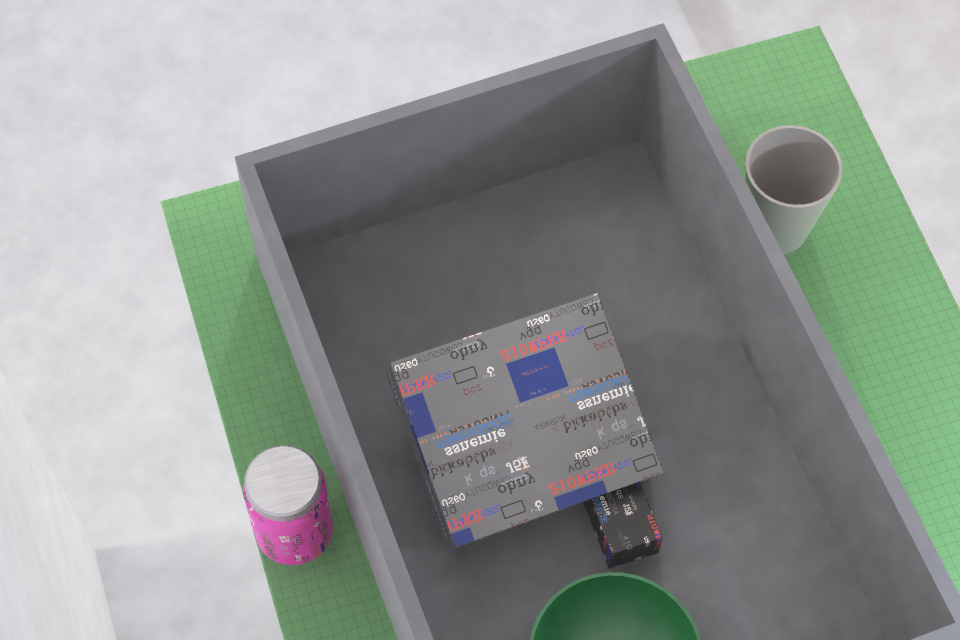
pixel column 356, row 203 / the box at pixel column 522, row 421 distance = 0.28 m
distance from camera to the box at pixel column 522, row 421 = 1.56 m
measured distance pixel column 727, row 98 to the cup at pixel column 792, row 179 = 0.13 m
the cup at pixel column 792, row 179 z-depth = 1.72 m
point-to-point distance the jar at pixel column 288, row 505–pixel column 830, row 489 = 0.46 m
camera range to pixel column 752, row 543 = 1.59 m
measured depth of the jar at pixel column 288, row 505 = 1.48 m
